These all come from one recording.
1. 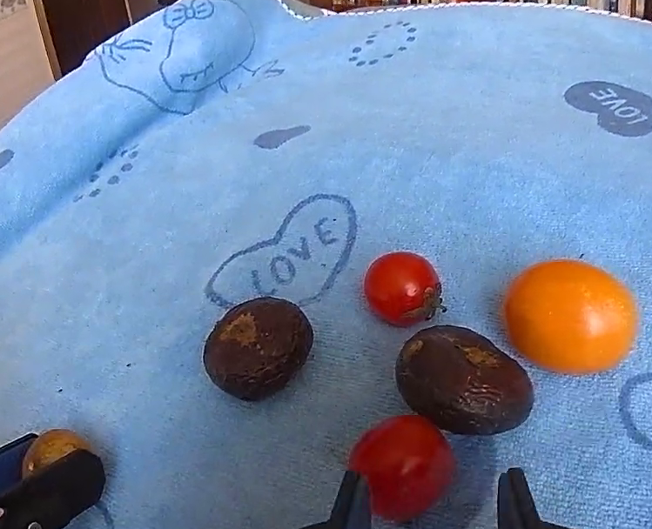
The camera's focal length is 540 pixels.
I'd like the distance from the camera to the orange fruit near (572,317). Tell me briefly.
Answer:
Maybe 14.7 cm.
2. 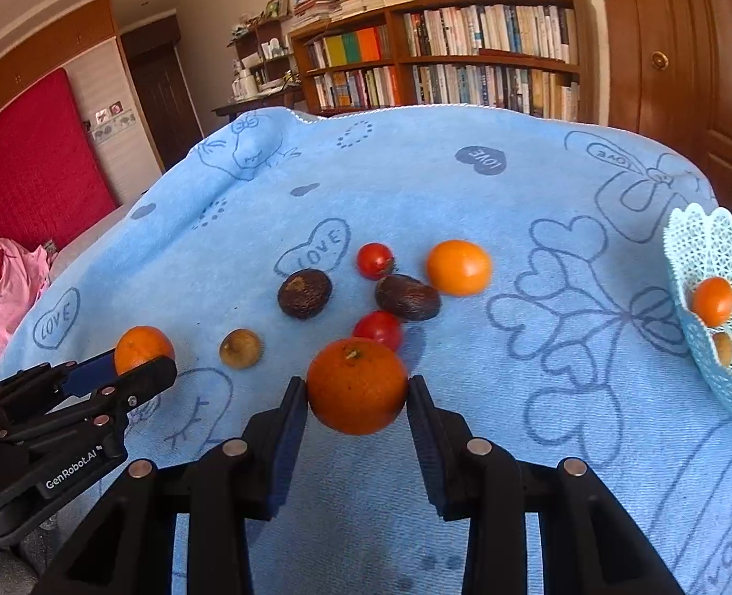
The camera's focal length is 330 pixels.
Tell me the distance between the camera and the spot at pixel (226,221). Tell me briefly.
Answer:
34.0 cm or so.
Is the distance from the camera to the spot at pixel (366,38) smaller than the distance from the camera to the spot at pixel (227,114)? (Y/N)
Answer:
Y
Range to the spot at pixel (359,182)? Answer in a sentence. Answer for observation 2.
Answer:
That's 34.5 cm.
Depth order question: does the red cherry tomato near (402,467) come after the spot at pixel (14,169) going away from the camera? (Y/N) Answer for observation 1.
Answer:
N
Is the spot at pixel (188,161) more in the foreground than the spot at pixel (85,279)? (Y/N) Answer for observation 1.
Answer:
N
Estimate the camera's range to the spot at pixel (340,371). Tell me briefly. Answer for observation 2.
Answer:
11.1 cm.
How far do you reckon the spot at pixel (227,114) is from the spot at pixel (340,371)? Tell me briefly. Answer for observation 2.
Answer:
Approximately 279.0 cm.
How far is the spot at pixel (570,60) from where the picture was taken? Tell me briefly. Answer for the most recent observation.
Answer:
69.5 cm or so.
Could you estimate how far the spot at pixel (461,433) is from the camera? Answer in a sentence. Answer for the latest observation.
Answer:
The camera is 8.2 cm from the spot at pixel (461,433).
